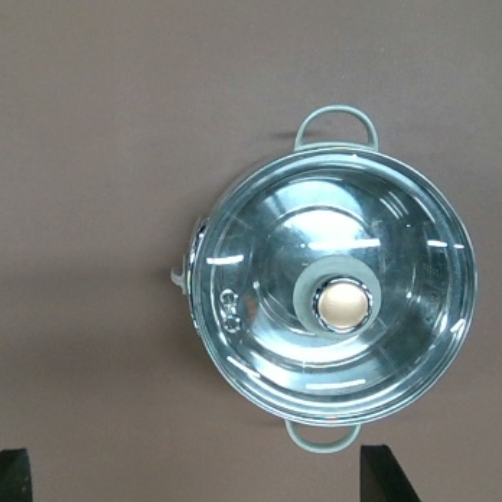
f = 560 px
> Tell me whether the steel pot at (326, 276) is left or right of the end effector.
Right
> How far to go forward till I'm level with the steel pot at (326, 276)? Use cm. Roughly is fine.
26 cm
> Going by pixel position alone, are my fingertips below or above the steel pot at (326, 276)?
Below
